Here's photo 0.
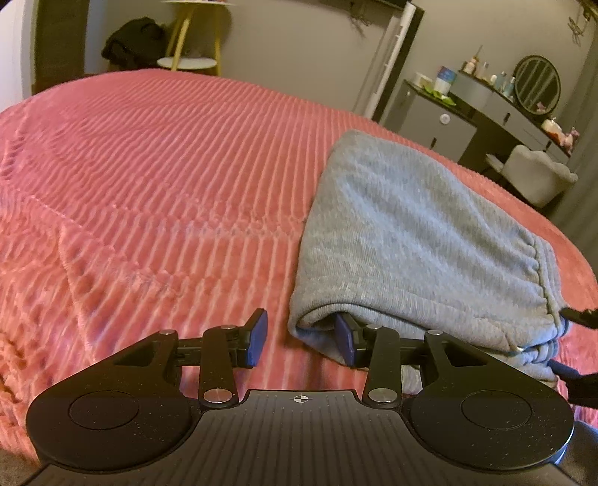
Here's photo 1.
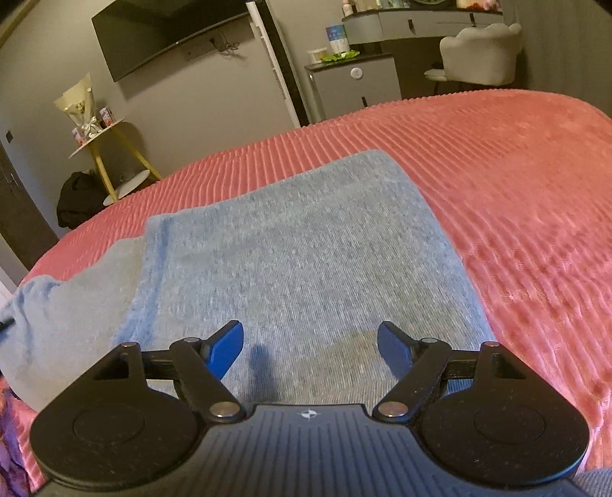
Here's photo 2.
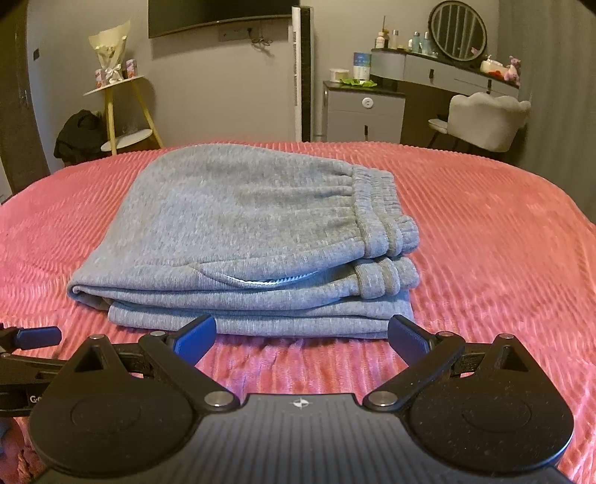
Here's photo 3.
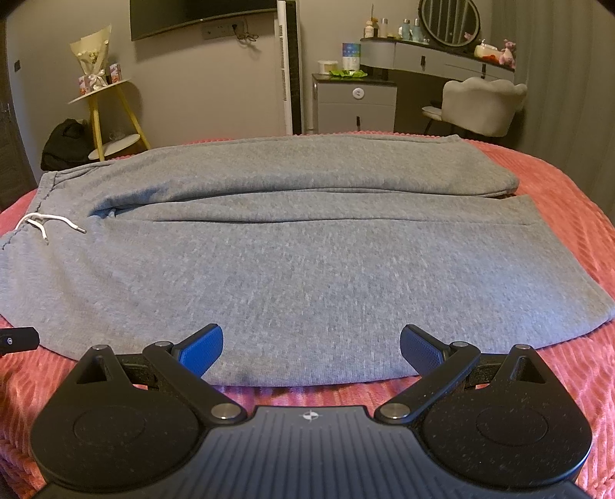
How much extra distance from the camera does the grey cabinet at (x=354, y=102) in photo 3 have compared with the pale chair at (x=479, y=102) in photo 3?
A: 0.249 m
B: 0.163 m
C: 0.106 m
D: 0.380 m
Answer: A
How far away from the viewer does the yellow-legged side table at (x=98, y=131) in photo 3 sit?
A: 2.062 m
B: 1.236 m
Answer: B
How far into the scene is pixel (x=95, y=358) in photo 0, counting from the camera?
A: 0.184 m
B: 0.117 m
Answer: B
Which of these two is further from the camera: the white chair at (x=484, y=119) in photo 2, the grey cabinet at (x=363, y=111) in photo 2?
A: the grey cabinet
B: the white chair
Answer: A
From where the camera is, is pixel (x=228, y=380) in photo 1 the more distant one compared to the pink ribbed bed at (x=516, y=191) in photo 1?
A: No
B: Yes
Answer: A
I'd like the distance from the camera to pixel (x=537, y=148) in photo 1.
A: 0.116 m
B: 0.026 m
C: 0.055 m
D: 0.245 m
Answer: D
